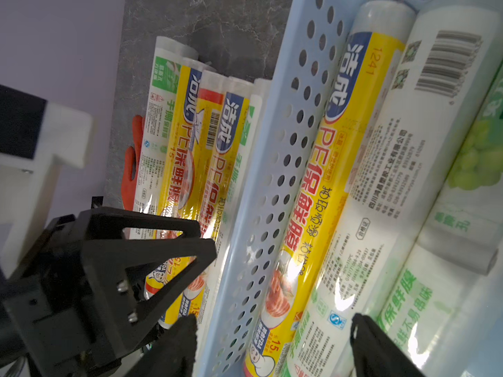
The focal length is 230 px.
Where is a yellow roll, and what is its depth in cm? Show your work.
Position in the image: (300, 227)
Edges: (300, 186), (345, 202)
Span in pixels = sqrt((345 - 300)**2 + (202 - 186)**2) = 48 px
True span ~ 3.4 cm
Distance = focal length * true span / span in pixels = 230 * 3.4 / 48 = 16.3 cm
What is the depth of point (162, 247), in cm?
14.4
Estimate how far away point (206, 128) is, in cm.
23.4
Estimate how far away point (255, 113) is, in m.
0.188
